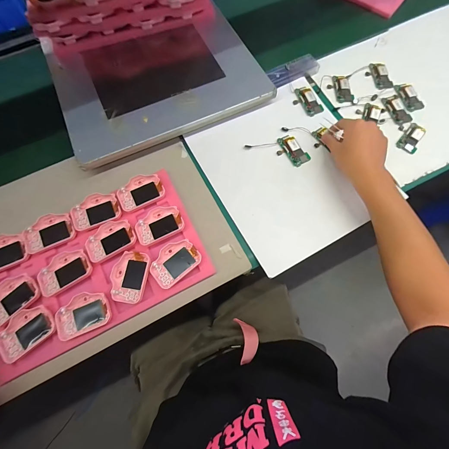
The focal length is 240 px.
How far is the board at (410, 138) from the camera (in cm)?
50.5
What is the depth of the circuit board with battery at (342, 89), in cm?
54.7
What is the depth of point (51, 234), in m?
0.433
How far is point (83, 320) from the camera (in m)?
0.394
